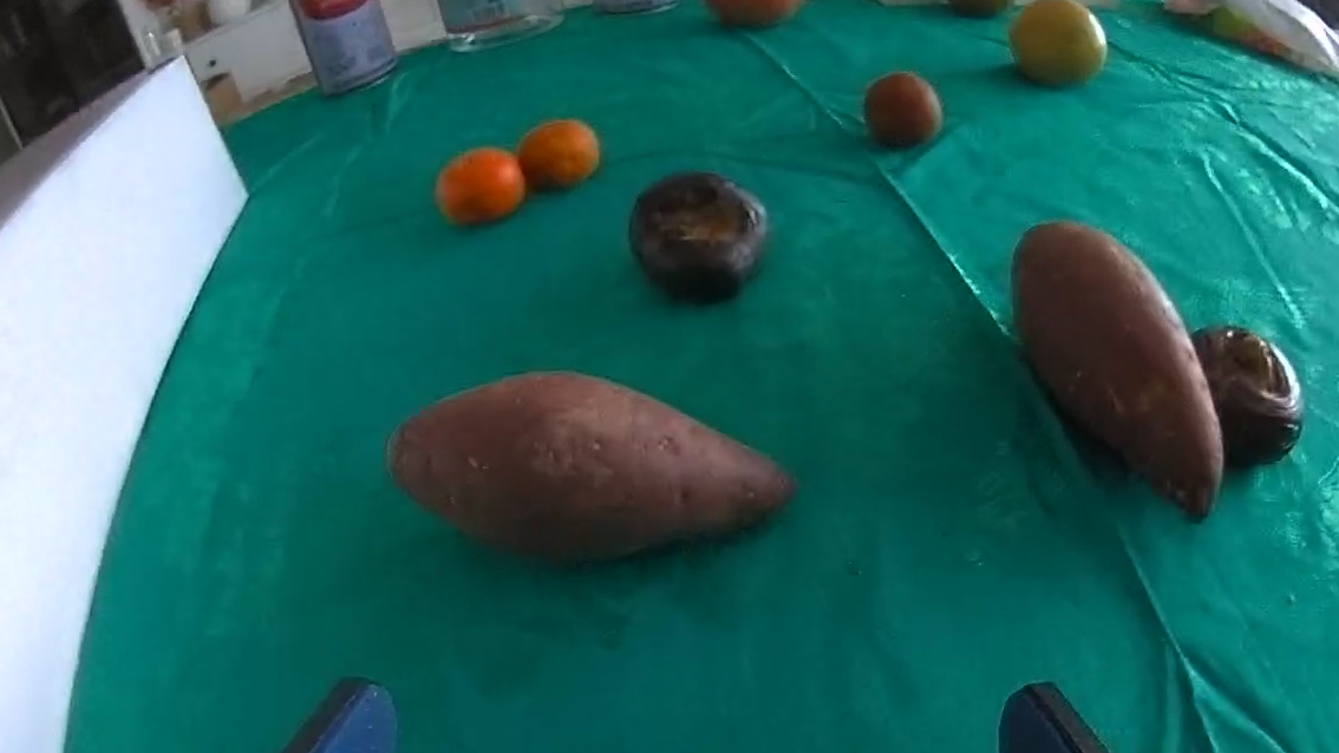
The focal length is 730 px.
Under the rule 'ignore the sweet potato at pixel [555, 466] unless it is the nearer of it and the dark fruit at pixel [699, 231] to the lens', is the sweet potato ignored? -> No.
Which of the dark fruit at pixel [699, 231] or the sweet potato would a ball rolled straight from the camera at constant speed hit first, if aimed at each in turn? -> The sweet potato.
